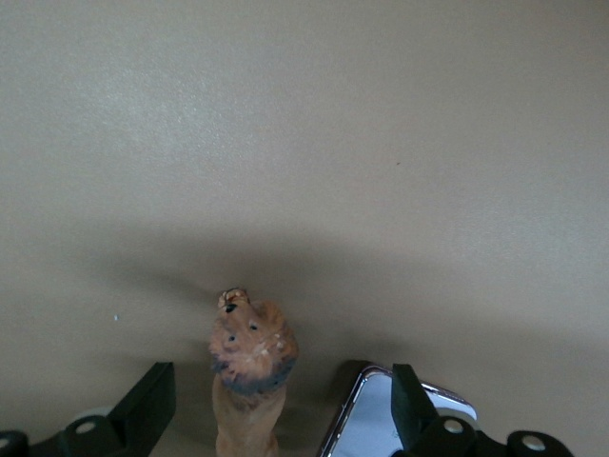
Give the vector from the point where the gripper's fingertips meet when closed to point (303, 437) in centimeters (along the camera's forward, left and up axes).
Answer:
(4.6, -0.8, -5.5)

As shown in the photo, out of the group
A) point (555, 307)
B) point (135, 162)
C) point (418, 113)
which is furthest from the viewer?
point (555, 307)

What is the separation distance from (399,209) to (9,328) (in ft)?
0.671

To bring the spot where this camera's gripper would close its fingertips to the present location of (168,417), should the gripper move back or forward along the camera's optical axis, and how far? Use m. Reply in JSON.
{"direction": "back", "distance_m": 0.020}

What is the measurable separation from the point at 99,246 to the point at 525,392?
0.268 metres

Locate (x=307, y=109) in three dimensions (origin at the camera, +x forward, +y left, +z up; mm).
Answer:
(189, 0, 63)

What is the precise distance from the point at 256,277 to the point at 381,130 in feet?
0.336

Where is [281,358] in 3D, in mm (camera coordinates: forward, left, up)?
(141, 10, -48)

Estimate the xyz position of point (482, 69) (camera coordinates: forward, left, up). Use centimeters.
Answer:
(20.4, -9.8, 9.1)

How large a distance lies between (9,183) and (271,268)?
0.421ft

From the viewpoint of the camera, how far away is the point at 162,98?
0.176m

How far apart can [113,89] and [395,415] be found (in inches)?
7.44

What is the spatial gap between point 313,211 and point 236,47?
0.090 metres

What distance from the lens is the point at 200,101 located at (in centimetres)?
17.9

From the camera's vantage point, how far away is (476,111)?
207 mm

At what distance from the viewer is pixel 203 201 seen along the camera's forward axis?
7.29 inches

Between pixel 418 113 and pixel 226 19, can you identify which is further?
pixel 418 113

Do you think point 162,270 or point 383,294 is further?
point 383,294

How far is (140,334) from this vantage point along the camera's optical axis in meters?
0.187

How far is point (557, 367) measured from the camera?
239 millimetres

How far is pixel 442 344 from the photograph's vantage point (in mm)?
220

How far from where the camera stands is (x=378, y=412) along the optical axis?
0.688 feet

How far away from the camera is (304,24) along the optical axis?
18.4cm

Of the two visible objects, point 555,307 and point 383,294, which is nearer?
point 383,294

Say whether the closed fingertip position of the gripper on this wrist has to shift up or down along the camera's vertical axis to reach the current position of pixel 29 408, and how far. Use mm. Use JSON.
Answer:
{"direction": "down", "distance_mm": 25}

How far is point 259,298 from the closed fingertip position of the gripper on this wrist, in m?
0.044

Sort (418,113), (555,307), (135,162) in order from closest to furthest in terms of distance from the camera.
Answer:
(135,162)
(418,113)
(555,307)
